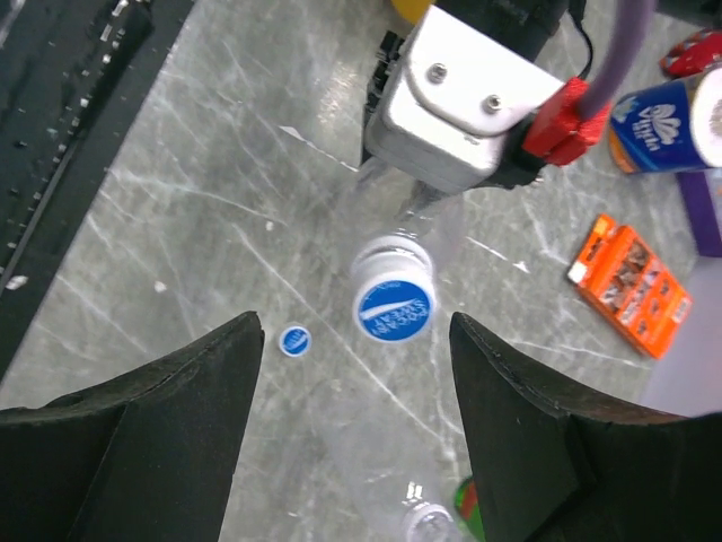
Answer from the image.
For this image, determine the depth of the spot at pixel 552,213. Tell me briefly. About 528 millimetres.
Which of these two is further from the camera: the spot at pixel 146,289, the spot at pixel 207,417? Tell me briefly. The spot at pixel 146,289.
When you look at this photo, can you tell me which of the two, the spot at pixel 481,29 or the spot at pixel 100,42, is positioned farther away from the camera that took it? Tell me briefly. the spot at pixel 100,42
